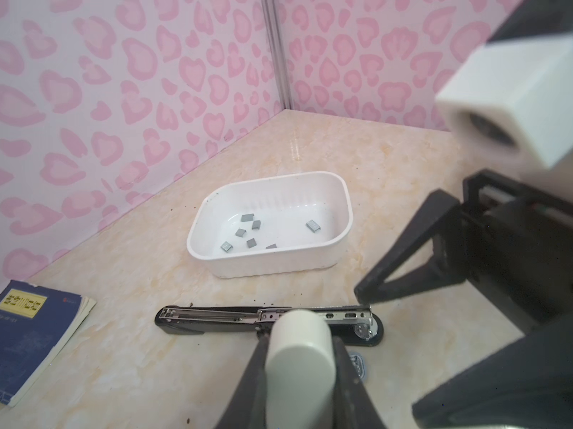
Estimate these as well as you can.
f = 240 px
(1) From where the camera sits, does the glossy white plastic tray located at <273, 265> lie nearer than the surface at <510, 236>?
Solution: no
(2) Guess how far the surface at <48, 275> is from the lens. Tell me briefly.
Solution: 47.1 cm or so.
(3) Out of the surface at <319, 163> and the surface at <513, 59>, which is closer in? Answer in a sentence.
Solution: The surface at <513, 59> is closer.
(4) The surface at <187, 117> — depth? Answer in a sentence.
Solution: Its depth is about 64.5 cm.
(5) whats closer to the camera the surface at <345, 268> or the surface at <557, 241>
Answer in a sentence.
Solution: That would be the surface at <557, 241>.
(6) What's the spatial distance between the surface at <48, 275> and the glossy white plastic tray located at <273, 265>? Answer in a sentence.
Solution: It's about 44.4 cm.
